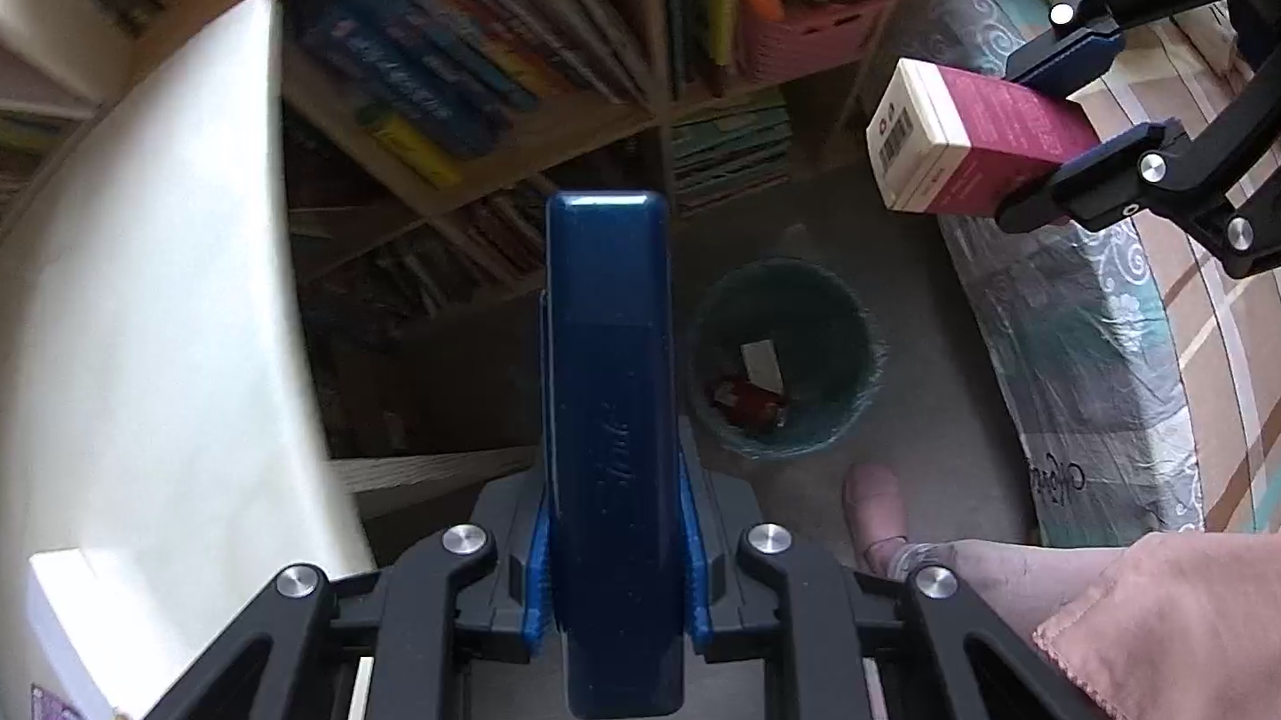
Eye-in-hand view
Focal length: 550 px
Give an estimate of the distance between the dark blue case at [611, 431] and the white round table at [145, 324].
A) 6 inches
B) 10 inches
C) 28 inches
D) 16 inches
B

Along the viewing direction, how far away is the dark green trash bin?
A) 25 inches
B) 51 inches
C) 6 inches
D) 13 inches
A

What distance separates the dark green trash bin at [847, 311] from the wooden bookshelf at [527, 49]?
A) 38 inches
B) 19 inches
B

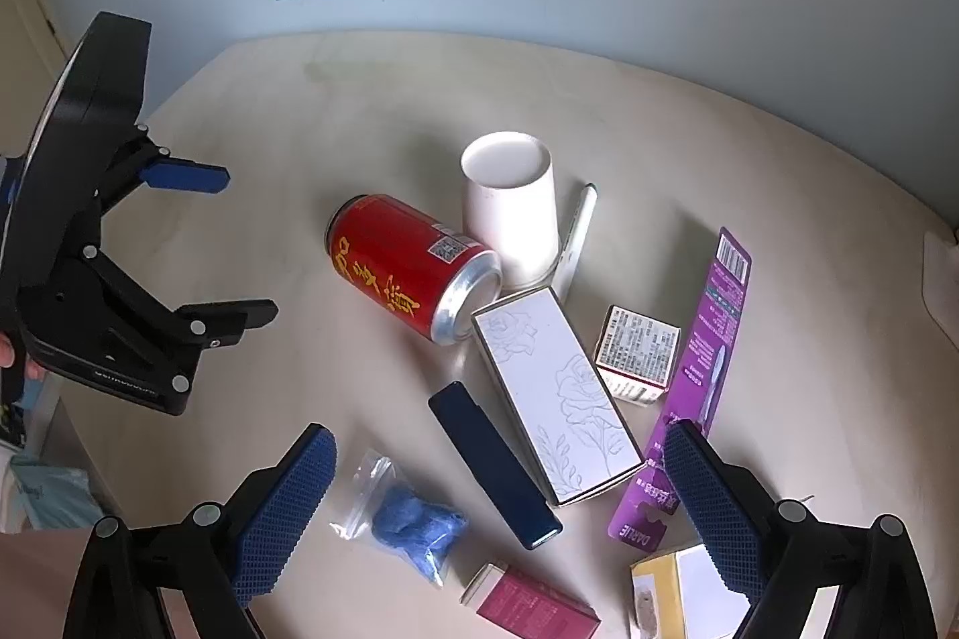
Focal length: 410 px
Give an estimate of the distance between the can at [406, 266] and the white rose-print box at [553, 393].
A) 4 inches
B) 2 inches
A

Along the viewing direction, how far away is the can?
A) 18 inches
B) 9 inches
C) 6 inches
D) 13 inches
B

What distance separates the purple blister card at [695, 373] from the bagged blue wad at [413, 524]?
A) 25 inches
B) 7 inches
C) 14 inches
B

